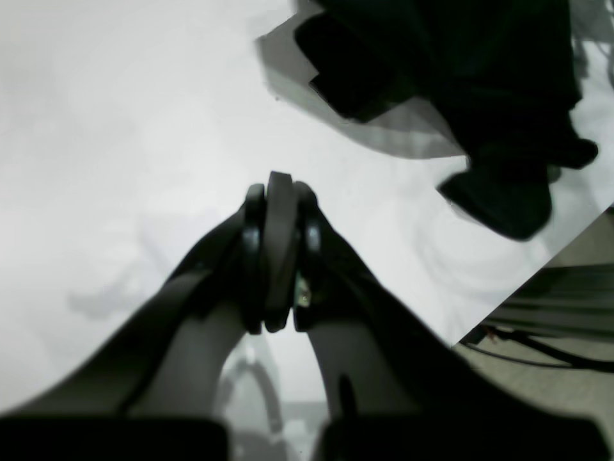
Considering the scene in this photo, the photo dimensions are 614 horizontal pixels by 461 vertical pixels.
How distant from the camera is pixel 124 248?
0.299 m

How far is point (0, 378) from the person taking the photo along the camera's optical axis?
263 mm

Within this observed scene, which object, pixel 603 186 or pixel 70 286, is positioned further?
pixel 603 186

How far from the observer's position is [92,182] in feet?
0.986

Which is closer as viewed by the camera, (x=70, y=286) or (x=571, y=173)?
(x=70, y=286)

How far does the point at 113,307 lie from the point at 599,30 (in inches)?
24.39

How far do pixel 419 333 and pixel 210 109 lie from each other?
1.062 ft

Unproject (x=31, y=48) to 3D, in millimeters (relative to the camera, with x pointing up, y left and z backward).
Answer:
(173, 261, -305)

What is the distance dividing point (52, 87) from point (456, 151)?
1.328ft

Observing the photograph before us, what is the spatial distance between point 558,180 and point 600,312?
13.9 cm

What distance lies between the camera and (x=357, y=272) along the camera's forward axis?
0.264 ft

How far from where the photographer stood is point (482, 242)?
0.369m

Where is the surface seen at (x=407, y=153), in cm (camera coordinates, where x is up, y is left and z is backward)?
(7.9, -10.2, -36.9)

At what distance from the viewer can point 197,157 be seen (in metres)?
0.325

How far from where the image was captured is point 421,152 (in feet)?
1.221

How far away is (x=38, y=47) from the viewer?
0.306 m

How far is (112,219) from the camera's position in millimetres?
300

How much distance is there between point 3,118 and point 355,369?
38.5cm

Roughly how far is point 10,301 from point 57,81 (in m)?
0.206

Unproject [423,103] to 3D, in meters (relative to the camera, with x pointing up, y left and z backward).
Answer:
(0.135, -0.122, -0.383)
